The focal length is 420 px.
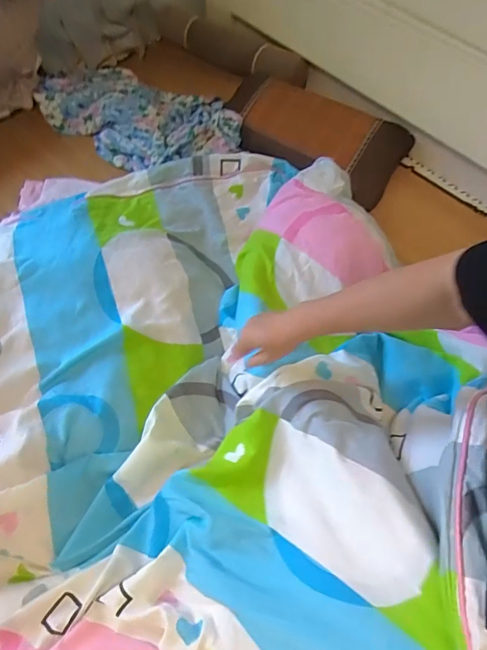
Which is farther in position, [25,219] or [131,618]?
[25,219]

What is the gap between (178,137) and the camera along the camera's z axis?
105.8 cm

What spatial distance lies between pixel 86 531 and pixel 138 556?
95 millimetres

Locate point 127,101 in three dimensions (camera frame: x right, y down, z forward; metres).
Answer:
(-0.318, -0.615, 1.142)

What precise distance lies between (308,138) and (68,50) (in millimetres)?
749

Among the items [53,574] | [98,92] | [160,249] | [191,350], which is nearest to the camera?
[53,574]

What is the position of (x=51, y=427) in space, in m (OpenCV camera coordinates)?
(-0.303, 0.161, 0.656)

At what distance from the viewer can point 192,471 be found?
637 mm

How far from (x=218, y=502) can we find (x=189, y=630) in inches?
6.19

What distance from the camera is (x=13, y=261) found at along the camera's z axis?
76.7 cm

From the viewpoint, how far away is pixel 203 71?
137.6 cm

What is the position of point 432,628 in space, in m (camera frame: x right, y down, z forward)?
(0.198, 0.318, 0.435)

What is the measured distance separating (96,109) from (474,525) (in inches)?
48.93

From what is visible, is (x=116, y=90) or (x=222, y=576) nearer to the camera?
(x=222, y=576)

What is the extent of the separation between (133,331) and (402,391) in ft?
1.689

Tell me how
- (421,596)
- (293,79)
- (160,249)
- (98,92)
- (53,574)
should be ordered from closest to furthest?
(421,596) → (53,574) → (160,249) → (98,92) → (293,79)

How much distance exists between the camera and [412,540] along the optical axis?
48.8 centimetres

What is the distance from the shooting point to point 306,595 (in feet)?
1.646

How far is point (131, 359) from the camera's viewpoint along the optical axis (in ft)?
2.402

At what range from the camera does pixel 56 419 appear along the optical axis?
0.661m

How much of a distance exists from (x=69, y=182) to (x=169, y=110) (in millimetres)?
352

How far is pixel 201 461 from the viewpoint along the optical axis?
2.292 ft

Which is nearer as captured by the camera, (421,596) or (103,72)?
(421,596)
